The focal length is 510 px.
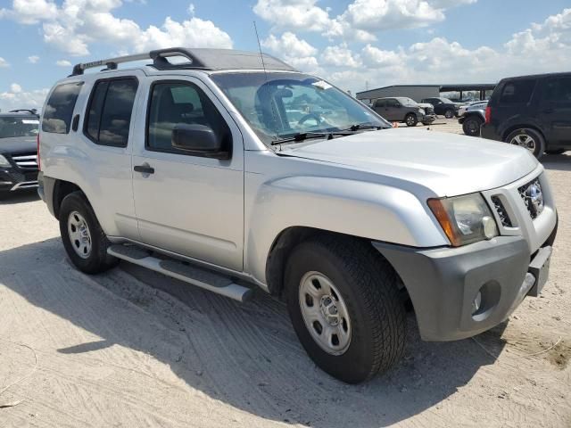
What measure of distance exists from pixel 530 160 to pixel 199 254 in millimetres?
2437

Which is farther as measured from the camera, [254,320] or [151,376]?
[254,320]

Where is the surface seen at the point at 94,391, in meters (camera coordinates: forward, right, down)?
(3.18, -1.19, 1.11)

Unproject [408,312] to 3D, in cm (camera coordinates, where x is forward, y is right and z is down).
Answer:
(297, 71, 57)

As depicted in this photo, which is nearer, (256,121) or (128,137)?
(256,121)

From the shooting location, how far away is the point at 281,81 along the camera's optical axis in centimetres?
411

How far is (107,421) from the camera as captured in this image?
9.47 ft

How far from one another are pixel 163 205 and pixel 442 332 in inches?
92.3

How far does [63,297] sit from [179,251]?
1.44m

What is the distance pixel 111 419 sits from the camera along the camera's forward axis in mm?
2898

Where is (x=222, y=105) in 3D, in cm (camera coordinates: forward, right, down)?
(356, -44, -76)

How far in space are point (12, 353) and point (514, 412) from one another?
3371 millimetres

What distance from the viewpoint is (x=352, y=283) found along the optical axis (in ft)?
9.15

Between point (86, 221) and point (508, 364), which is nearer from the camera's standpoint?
point (508, 364)

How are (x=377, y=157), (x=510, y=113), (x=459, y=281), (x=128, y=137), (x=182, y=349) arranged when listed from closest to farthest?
(x=459, y=281), (x=377, y=157), (x=182, y=349), (x=128, y=137), (x=510, y=113)

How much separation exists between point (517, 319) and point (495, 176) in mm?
1487

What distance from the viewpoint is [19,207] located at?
937cm

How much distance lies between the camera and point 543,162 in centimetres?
1146

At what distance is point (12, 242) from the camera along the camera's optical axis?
6.68 m

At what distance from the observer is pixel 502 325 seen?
370 cm

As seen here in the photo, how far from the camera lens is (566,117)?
1047cm

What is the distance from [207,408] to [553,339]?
7.76 feet

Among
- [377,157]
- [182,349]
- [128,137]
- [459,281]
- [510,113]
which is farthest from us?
[510,113]
